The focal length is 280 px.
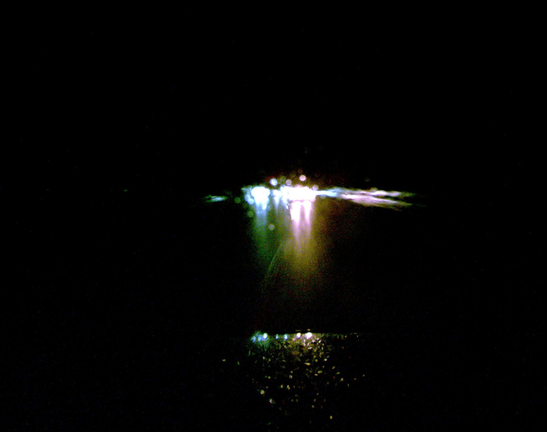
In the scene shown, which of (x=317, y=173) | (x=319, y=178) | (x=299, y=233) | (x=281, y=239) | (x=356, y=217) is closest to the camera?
(x=281, y=239)

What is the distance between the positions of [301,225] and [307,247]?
4.38 m

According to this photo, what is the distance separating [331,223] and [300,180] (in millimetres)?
60976

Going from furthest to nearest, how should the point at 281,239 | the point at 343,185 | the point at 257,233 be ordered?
1. the point at 343,185
2. the point at 257,233
3. the point at 281,239

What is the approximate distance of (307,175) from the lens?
6961 cm

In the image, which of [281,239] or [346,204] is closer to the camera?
[281,239]

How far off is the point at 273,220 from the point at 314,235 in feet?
17.2

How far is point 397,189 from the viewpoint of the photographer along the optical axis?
923 inches

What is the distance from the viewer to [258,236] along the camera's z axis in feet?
34.5

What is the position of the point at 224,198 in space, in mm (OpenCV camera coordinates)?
(-6285, -2310, 37732)

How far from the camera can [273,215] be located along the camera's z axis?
689 inches

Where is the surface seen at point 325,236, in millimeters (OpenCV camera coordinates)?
(1720, 698, 9330)

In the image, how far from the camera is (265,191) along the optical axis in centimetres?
5768

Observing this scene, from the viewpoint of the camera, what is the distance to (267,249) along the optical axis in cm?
803

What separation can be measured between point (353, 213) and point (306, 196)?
17.9m

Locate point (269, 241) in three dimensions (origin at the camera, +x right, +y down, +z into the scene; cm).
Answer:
(-11, 81, 906)

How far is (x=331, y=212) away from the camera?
1705cm

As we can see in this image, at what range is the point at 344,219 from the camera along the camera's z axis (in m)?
13.0

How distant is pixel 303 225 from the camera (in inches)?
472

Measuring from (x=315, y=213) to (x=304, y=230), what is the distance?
656 cm

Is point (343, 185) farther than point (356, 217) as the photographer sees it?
Yes

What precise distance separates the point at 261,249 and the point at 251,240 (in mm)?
1514

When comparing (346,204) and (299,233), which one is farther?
(346,204)
